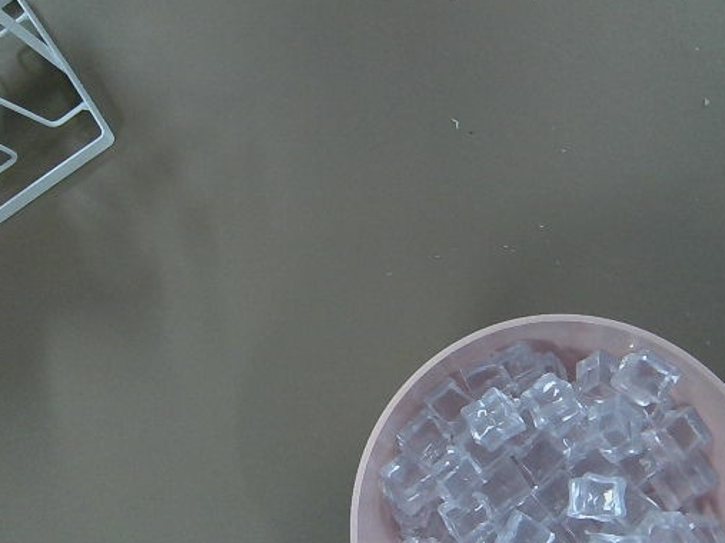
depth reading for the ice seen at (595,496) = 0.337 metres
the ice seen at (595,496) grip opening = 0.027 metres
